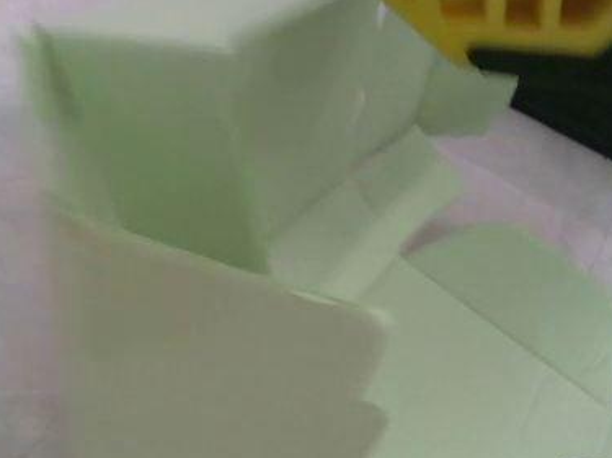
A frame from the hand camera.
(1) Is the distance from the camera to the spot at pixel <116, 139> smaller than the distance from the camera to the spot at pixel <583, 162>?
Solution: Yep.
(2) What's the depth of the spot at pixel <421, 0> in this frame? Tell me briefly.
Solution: 14.3 centimetres or so.
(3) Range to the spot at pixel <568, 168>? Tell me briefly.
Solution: It's about 35.3 centimetres away.
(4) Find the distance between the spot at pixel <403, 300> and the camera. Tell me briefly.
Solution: 25.1 centimetres from the camera.
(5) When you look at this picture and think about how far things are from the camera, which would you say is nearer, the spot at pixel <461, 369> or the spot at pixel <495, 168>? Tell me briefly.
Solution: The spot at pixel <461, 369> is nearer.
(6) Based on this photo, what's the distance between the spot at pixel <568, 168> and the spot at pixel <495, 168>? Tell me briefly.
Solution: Estimated: 5.0 centimetres.
